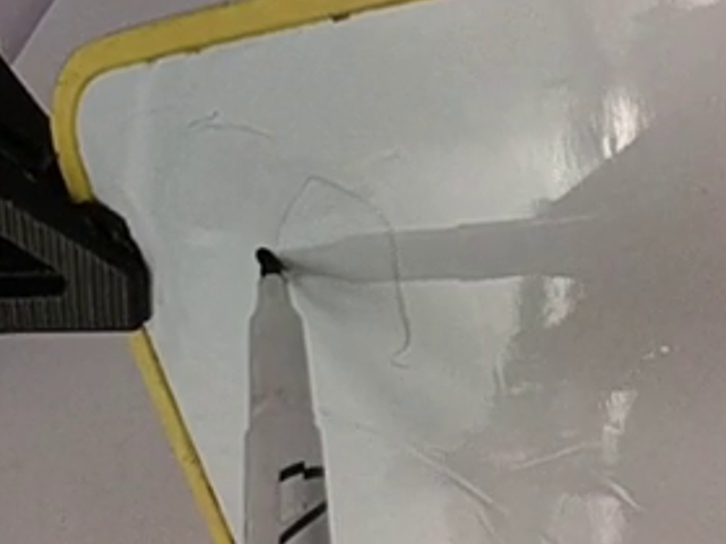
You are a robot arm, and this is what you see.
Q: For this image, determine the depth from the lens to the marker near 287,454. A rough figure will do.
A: 11 centimetres.
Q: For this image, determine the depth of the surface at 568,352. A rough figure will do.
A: 13 centimetres.
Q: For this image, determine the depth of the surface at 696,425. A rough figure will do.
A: 13 centimetres.
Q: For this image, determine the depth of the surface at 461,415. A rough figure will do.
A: 15 centimetres.
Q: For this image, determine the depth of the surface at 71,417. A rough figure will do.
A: 40 centimetres.
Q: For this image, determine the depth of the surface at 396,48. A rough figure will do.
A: 11 centimetres.
